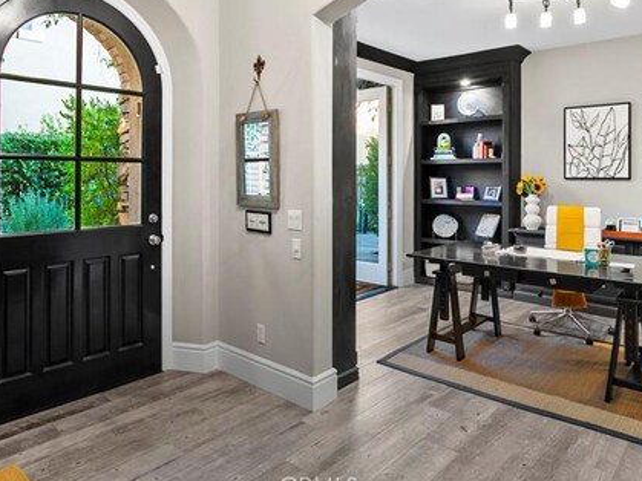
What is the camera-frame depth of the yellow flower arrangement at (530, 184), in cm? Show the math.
Edges: (515, 185), (546, 185)
Real span parallel to the image plane ≈ 35.0 cm
Span in pixels = 546 - 515 = 31 px
Focal length ≈ 490 px
Distance from the camera = focal length * real span / span in pixels = 490 * 35.0 / 31 = 553.2 cm
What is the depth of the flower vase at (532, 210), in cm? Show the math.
Edges: (531, 194), (531, 230)
Real span parallel to the image plane ≈ 40.2 cm
Span in pixels = 230 - 194 = 36 px
Distance from the camera = focal length * real span / span in pixels = 490 * 40.2 / 36 = 547.2 cm
